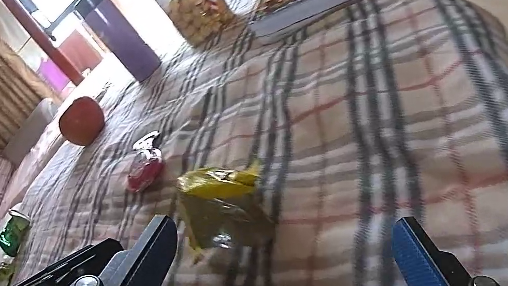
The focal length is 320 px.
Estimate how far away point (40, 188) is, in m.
0.51
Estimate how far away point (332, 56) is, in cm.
24.7
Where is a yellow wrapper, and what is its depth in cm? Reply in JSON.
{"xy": [223, 208], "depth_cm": 14.8}
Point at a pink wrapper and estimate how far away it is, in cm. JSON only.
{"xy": [144, 174], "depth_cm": 26.3}
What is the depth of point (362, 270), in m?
0.13
